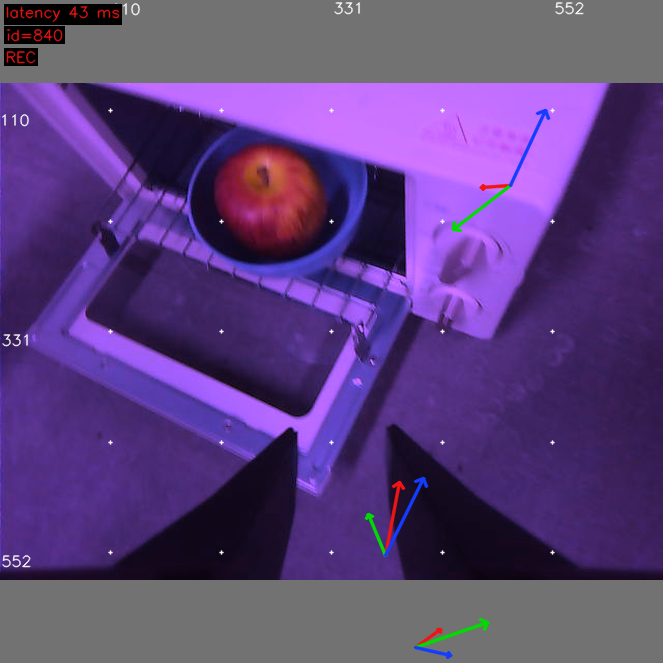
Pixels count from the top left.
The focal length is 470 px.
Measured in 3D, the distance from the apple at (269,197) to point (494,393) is 227 mm.
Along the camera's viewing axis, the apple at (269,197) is 290 mm out.
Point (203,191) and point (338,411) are 173 mm apart.
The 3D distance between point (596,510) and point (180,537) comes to 344 mm.
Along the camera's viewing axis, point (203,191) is 310 mm out.
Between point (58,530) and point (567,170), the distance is 434 mm.
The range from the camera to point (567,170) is 201 mm.
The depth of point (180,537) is 74 mm.
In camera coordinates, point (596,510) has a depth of 332 mm.
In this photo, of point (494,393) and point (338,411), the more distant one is point (494,393).
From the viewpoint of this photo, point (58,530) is 377 mm away.
